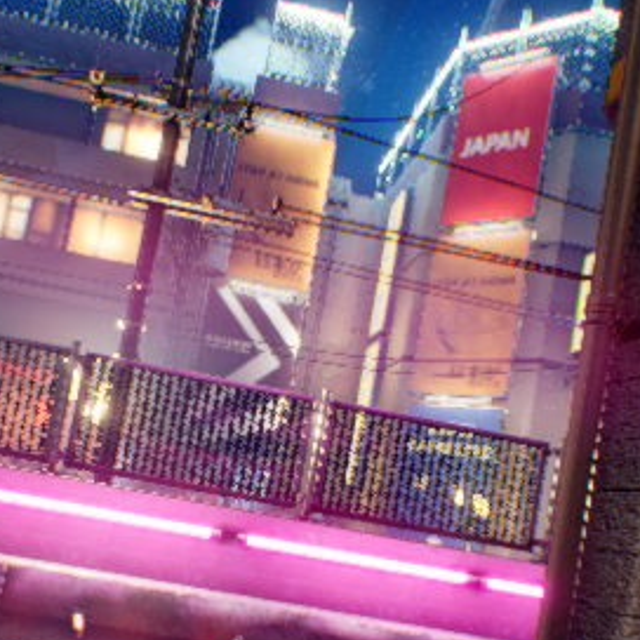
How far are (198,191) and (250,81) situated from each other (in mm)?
28326

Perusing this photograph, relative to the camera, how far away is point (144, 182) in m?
21.1

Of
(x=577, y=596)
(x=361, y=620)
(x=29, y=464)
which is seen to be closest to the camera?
(x=577, y=596)

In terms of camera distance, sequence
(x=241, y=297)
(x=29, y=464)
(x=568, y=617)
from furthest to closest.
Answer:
1. (x=241, y=297)
2. (x=29, y=464)
3. (x=568, y=617)

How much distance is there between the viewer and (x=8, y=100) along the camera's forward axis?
21911 mm

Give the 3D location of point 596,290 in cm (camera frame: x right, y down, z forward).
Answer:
(190, -15, 558)

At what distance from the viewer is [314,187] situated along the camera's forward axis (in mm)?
21752

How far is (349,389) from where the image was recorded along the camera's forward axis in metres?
24.6

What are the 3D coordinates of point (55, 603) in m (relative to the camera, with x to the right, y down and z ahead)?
(-2.22, 2.37, 5.83)

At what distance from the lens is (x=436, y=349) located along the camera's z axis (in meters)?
20.6

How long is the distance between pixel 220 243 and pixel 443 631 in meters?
11.7

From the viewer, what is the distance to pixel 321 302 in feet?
80.8

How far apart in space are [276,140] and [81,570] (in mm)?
17206

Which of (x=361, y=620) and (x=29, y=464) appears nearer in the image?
(x=361, y=620)

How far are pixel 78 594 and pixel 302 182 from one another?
16954 millimetres

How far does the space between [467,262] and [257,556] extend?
1531 cm

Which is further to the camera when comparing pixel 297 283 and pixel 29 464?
pixel 297 283

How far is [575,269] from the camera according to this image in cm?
1993

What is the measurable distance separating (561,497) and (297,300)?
53.2 ft

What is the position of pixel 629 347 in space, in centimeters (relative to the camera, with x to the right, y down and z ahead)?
(217, 24, 563)

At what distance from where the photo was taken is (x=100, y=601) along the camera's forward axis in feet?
19.4

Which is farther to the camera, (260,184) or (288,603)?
(260,184)

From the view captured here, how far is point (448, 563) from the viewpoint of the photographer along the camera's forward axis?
7.08 m
